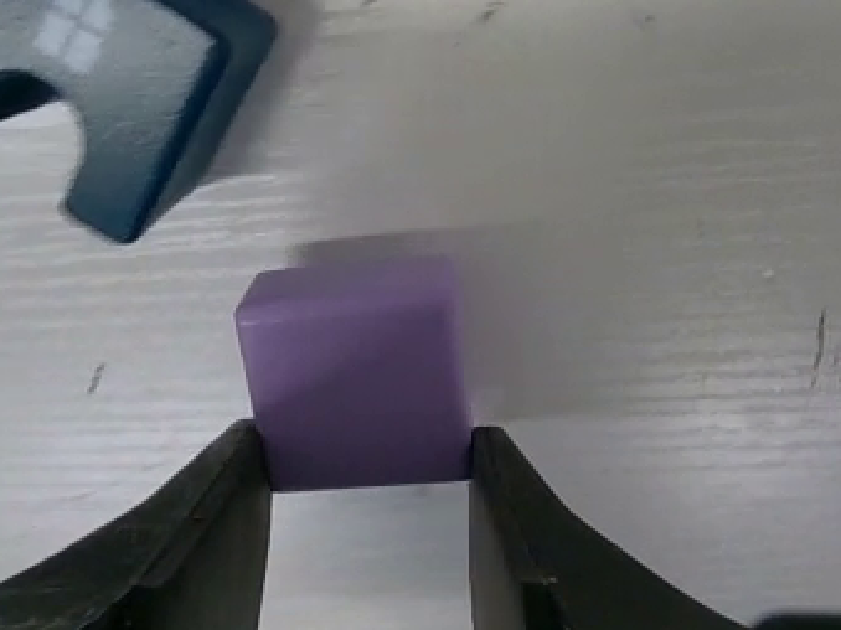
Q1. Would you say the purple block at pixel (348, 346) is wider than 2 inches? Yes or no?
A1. No.

